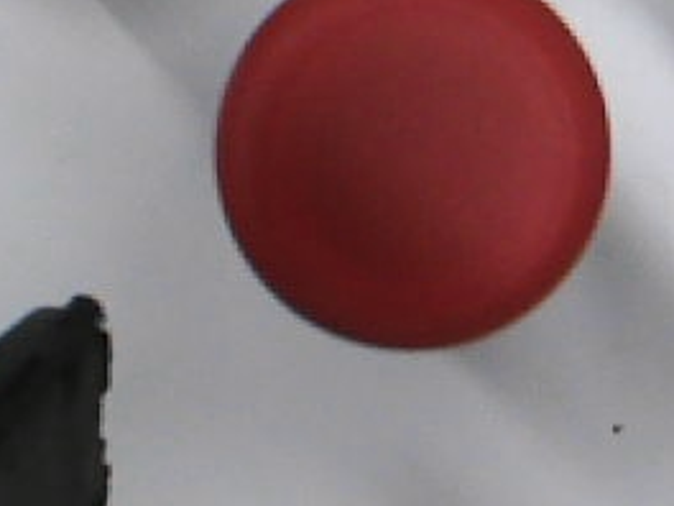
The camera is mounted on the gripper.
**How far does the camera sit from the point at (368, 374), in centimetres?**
20.2

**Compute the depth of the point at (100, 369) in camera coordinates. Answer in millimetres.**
122

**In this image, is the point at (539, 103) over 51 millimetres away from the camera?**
Yes

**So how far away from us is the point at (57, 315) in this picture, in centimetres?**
11.8

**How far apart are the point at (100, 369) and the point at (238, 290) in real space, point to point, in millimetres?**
77

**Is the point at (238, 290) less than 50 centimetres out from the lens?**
Yes

